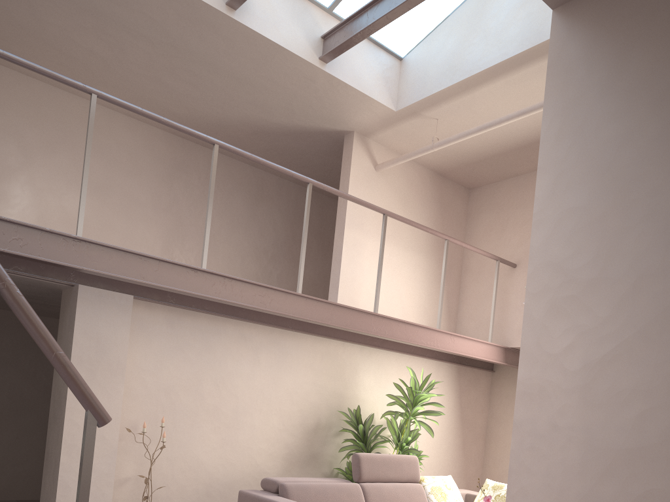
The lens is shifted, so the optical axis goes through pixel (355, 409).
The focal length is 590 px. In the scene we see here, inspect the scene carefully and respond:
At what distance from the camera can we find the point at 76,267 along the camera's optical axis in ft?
12.4

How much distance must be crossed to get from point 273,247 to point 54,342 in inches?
244

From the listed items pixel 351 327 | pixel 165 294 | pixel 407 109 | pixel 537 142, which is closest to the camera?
pixel 165 294

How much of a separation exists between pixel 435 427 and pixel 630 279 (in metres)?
6.02

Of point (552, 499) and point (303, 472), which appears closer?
point (552, 499)

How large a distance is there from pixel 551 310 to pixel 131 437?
4.19m

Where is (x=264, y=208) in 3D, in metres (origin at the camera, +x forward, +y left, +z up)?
(7.56, 1.15, 2.56)

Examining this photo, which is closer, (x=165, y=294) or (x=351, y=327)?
(x=165, y=294)

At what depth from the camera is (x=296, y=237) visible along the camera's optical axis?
789cm

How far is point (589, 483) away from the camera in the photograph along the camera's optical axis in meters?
1.21

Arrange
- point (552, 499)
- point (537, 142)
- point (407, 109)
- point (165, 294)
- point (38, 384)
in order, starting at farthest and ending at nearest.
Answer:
1. point (38, 384)
2. point (537, 142)
3. point (407, 109)
4. point (165, 294)
5. point (552, 499)

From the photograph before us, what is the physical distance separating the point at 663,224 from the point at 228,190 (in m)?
6.85

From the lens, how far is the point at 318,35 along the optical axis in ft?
16.9

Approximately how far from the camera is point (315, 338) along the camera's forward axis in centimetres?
594

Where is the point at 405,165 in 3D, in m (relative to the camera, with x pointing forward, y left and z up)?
(6.75, -0.58, 2.78)

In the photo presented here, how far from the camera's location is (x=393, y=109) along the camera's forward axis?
18.8 ft

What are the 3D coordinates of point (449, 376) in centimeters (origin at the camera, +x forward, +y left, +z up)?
(728, -116, 41)

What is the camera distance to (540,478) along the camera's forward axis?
4.23 ft

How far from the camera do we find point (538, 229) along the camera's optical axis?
135 cm

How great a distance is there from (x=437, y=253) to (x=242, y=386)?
314 centimetres

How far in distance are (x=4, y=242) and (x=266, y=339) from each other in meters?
2.42

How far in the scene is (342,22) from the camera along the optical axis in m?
4.93

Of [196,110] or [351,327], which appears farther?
[196,110]
